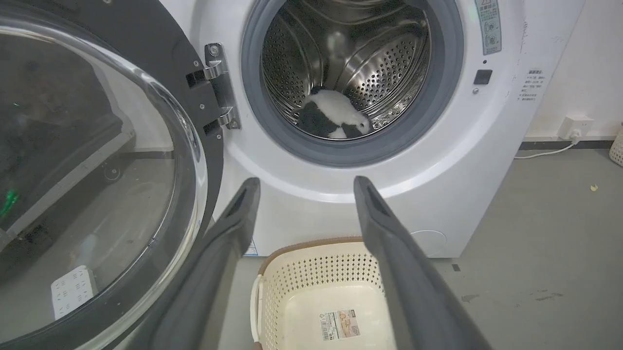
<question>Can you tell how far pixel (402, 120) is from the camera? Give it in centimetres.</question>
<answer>45.2</answer>
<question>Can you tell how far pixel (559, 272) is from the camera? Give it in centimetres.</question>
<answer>58.9</answer>
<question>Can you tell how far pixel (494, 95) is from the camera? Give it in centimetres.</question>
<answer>37.5</answer>
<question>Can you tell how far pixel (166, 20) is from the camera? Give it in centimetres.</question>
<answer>25.7</answer>
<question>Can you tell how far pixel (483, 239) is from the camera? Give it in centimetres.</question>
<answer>68.4</answer>
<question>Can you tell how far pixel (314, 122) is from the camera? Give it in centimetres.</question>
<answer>61.4</answer>
